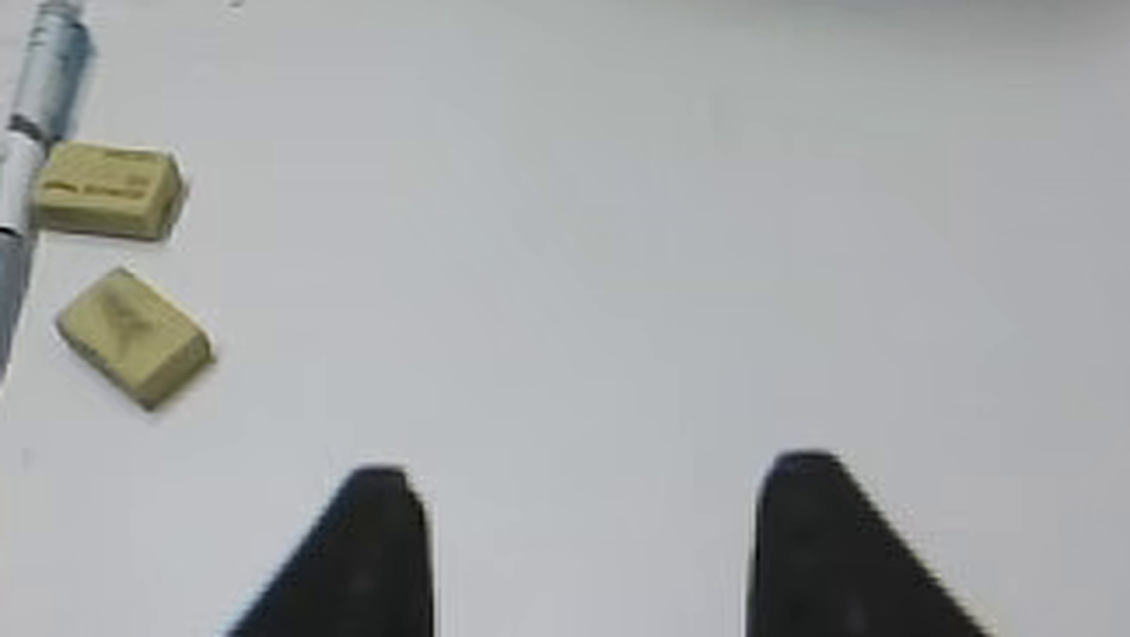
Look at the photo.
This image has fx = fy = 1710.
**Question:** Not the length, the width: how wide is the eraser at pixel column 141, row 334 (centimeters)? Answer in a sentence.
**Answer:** The real-world width of the eraser at pixel column 141, row 334 is close to 2 cm.

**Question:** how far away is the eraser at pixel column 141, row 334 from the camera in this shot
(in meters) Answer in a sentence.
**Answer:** The range from the camera to the eraser at pixel column 141, row 334 is 0.40 m.

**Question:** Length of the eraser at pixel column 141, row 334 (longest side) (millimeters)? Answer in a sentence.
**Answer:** The true length of the eraser at pixel column 141, row 334, not its pixel size, is 35 mm.

